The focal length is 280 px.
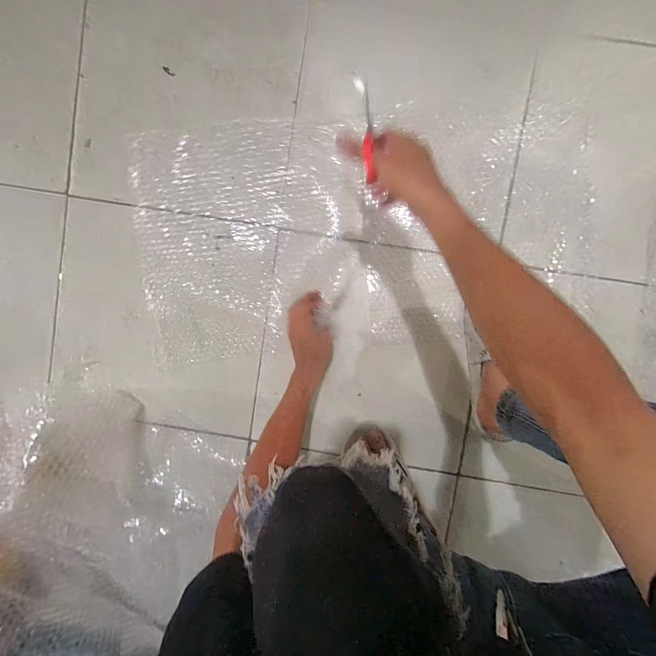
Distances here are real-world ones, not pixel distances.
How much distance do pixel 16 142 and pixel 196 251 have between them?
364mm

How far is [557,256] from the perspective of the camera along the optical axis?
494mm

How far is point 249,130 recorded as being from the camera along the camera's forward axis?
0.49m

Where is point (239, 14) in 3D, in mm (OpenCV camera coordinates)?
(-155, -551, 490)

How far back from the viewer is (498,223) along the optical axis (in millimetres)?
496

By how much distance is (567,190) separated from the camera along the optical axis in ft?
1.58

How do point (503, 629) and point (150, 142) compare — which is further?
point (150, 142)

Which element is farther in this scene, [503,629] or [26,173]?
[26,173]

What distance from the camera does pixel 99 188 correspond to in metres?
0.51

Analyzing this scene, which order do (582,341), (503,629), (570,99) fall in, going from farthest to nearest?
(570,99), (503,629), (582,341)

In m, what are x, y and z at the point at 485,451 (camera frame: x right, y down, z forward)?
(0.294, 0.230, 0.520)

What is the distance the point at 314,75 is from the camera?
19.25 inches

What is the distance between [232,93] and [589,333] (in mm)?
619

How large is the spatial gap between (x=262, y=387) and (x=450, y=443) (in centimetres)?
36.9

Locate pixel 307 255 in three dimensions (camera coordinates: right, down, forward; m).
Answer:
(-0.036, -0.130, 0.500)

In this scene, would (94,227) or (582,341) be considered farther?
(94,227)

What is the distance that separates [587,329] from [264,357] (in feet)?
1.47

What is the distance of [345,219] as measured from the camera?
495 millimetres

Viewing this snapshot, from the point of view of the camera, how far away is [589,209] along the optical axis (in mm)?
480

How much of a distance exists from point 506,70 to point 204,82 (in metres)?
0.52

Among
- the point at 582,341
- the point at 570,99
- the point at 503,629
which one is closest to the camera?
the point at 582,341

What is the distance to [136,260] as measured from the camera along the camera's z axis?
0.51 metres

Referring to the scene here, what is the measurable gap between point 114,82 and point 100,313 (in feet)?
1.35
